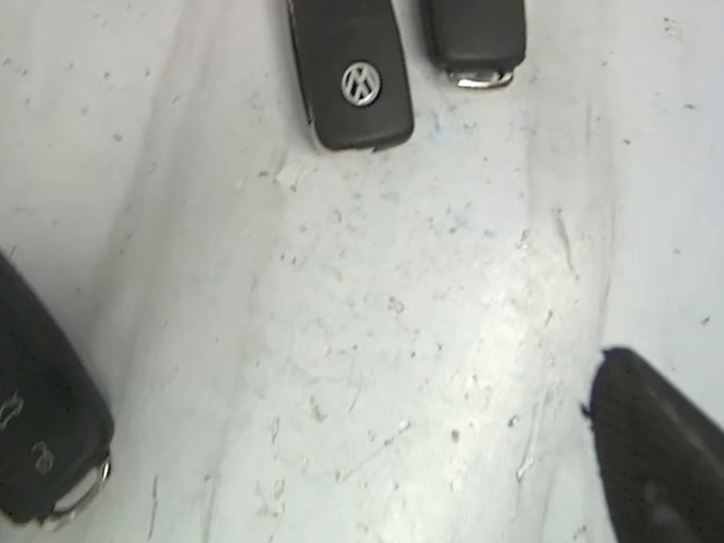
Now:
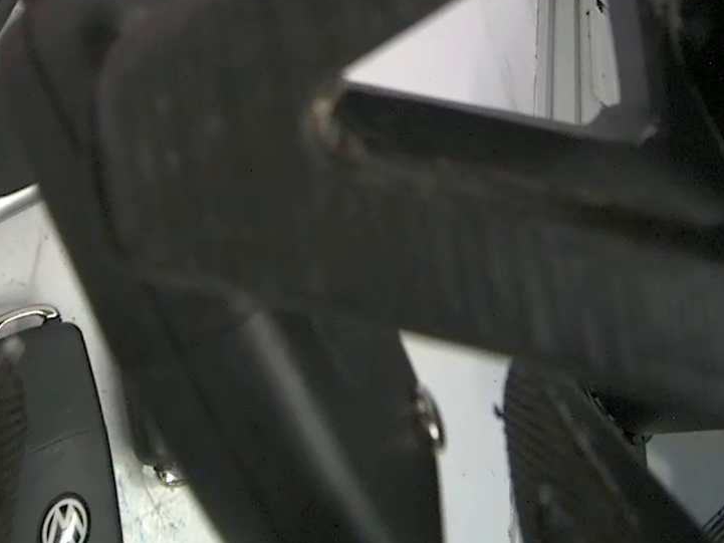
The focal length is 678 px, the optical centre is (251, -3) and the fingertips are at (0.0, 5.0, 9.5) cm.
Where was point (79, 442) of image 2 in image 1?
[372, 27]
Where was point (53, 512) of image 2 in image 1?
[351, 69]
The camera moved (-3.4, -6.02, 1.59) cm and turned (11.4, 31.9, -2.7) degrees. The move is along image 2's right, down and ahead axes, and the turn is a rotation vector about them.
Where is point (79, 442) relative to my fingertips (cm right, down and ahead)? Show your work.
In image 1: (372, 27)
Lens distortion: small, but non-square pixels can throw off triangulation
Estimated depth ≈ 17.8 cm
Right of the camera ≈ -4.6 cm
Down from the camera ≈ 11.0 cm
Offset = (right, down, depth) − fingertips = (-4.6, 11.0, 17.8) − (0.0, 5.0, 9.5) = (-4.6, 6.0, 8.3) cm
Is that point where the fingertips would close? no
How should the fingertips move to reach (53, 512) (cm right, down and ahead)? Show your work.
In image 1: (351, 69)
Lens distortion: small, but non-square pixels can throw off triangulation
Estimated depth ≈ 16.8 cm
Right of the camera ≈ -5.0 cm
Down from the camera ≈ 12.0 cm
Offset = (right, down, depth) − fingertips = (-5.0, 12.0, 16.8) − (0.0, 5.0, 9.5) = (-5.0, 7.0, 7.3) cm
Is that point where the fingertips would close? no
